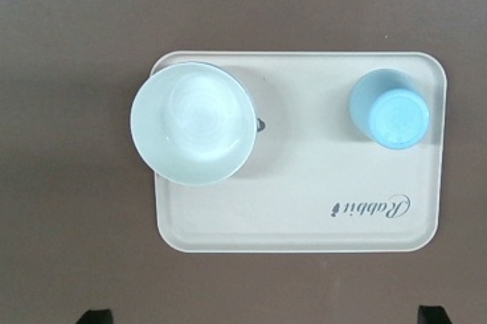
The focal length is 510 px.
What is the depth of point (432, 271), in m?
0.589
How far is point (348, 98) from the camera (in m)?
0.542
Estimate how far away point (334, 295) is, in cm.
59.3
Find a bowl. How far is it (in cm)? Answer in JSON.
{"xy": [195, 122], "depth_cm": 52.6}
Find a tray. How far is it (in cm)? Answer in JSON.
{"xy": [297, 204], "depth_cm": 56.7}
